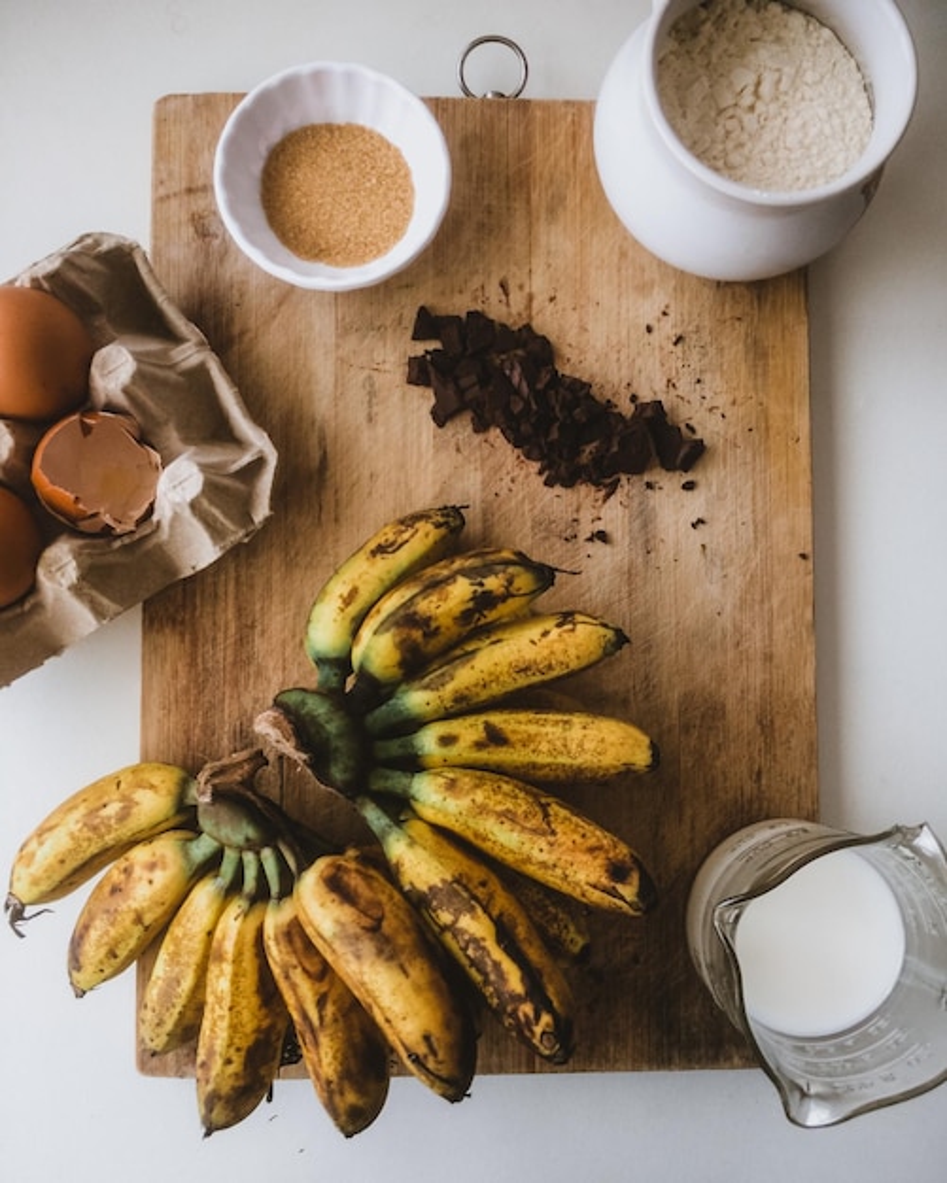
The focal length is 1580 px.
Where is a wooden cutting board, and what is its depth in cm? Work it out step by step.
Pixel: (619, 548)
Edges: (233, 95), (747, 1062)
Apparent size = √((747 − 233)² + (1062 − 95)²) = 1095 px
True size ≈ 41.6 cm
Depth = focal length × true size / apparent size = 1580 × 41.6 / 1095 = 60.0 cm
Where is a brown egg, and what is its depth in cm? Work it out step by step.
Pixel: (97, 473)
Edges: (48, 431), (146, 516)
Apparent size = √((146 − 48)² + (516 − 431)²) = 130 px
True size ≈ 4.7 cm
Depth = focal length × true size / apparent size = 1580 × 4.7 / 130 = 57.1 cm
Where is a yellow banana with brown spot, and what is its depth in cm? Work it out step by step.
Pixel: (526, 832)
Edges: (371, 771), (654, 892)
Apparent size = √((654 − 371)² + (892 − 771)²) = 308 px
True size ≈ 10.1 cm
Depth = focal length × true size / apparent size = 1580 × 10.1 / 308 = 51.8 cm
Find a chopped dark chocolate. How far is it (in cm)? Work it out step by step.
Pixel: (541, 403)
Edges: (413, 339), (685, 471)
Apparent size = √((685 − 413)² + (471 − 339)²) = 302 px
True size ≈ 11.4 cm
Depth = focal length × true size / apparent size = 1580 × 11.4 / 302 = 59.6 cm
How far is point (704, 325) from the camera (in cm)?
60.4
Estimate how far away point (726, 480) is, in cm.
60.2
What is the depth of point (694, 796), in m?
0.59
